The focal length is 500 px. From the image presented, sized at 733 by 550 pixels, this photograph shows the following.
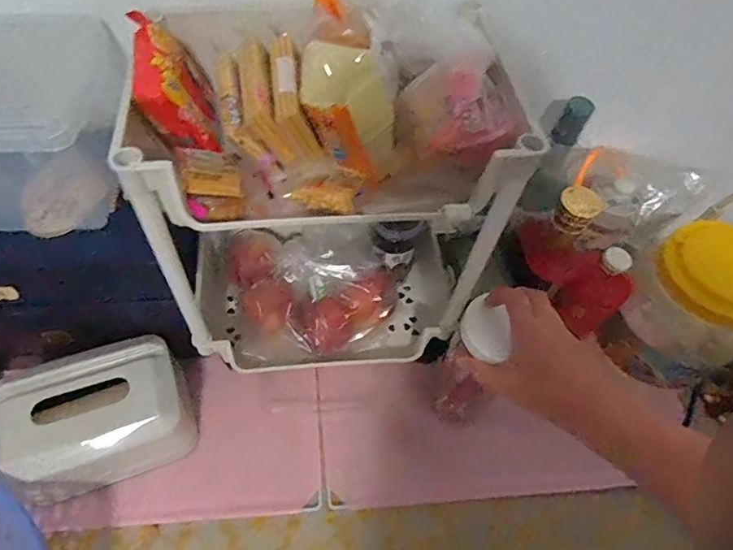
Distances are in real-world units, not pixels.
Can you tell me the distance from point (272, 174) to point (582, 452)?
17.88 inches

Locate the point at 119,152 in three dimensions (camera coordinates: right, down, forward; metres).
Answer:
(-0.157, -0.078, 0.308)

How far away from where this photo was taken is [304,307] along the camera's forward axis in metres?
0.53

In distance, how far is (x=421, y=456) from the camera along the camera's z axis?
58.5 cm

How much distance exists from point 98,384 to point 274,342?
0.18 meters

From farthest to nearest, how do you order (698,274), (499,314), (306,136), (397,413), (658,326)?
(658,326) > (397,413) > (698,274) > (499,314) > (306,136)

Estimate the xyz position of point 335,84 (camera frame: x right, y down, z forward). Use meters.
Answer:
(-0.022, -0.132, 0.344)

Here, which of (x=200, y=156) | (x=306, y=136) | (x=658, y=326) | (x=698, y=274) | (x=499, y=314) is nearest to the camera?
(x=200, y=156)

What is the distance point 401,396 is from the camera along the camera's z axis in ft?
2.00

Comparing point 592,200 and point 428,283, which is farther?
point 428,283

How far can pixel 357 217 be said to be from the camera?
1.161ft

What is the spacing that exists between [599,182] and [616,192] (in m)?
0.02

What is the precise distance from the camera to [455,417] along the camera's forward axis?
1.973 ft

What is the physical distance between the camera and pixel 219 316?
0.60 m

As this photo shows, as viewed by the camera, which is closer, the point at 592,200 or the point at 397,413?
the point at 592,200

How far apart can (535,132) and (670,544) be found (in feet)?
1.50

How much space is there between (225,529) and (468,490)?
0.888 feet

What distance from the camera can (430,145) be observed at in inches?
14.46

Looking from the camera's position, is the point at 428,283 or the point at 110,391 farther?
the point at 428,283

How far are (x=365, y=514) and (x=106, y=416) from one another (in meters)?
0.29

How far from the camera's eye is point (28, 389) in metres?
0.48

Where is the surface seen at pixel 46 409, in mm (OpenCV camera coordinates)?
(-314, 132, 469)

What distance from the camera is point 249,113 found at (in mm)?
365
